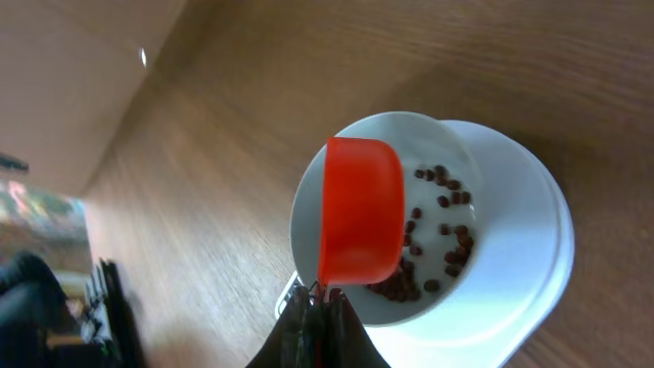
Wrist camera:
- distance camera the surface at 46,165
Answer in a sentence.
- I'd estimate 31 inches.
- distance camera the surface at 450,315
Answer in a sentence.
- I'd estimate 7 inches.
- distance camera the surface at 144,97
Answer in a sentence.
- I'd estimate 30 inches.
